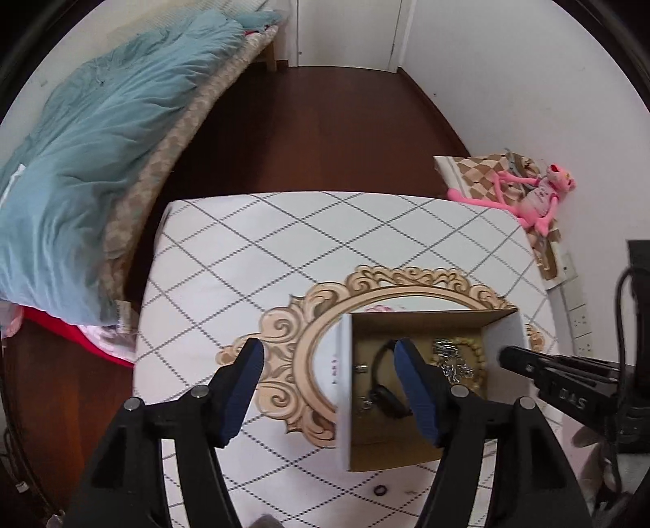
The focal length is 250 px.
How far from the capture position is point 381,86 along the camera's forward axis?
143.8 cm

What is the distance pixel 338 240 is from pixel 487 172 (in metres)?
0.724

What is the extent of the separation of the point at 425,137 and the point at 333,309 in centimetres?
131.4

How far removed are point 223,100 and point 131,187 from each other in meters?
1.420

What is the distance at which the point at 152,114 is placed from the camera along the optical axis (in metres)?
0.314

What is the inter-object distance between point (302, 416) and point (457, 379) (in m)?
0.165

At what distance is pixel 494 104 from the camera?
70.5 cm

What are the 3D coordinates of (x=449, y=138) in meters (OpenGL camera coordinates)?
(0.693, 0.780, -1.130)

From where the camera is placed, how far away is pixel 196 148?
101.2 cm

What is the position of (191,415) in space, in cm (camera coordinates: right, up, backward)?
(-4.4, -4.5, -6.2)

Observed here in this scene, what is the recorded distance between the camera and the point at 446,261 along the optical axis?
29.0 centimetres

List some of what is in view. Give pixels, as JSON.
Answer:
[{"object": "blue quilt", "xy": [101, 142]}]

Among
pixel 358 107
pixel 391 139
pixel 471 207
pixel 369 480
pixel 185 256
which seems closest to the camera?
pixel 369 480

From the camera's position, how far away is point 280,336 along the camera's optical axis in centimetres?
24.3

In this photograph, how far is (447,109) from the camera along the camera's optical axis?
3.584ft

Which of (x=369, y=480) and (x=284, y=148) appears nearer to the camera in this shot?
(x=369, y=480)

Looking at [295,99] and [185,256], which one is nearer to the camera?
[185,256]

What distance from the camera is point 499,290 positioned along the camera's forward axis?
27.8 cm
